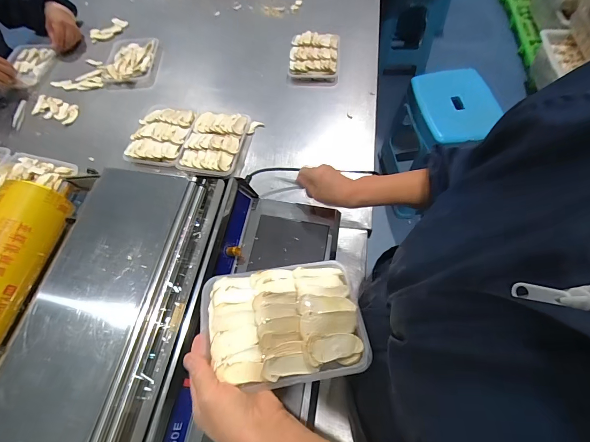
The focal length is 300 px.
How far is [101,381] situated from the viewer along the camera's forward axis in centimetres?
40.6

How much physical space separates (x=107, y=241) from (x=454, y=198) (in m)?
0.51

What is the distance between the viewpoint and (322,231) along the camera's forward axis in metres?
0.53

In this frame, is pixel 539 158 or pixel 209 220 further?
pixel 209 220

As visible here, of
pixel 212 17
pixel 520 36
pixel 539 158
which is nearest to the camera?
pixel 539 158

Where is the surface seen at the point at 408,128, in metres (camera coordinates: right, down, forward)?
(0.541, -0.441, 1.450)

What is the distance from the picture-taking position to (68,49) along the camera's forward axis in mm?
902

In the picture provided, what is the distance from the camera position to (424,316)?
21.3 cm

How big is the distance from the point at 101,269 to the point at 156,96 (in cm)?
54.0

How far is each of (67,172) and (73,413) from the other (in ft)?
1.66

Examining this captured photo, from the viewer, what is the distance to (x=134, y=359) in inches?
16.19

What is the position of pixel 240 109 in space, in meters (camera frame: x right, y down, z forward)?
(-0.135, -0.278, 0.755)

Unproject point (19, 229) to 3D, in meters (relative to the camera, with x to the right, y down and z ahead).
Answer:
(-0.453, 0.014, 0.498)

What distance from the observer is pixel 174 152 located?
676 mm

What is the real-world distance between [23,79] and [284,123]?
751 mm

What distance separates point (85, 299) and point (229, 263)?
0.718 feet

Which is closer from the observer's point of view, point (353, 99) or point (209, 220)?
point (209, 220)

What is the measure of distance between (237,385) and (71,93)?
891 millimetres

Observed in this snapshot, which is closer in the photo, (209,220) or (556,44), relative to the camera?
(209,220)

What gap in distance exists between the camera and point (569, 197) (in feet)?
0.64

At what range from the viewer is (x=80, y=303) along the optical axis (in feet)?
1.50

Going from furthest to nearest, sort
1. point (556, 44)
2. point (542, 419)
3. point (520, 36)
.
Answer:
point (520, 36), point (556, 44), point (542, 419)

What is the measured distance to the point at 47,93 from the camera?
2.692 feet
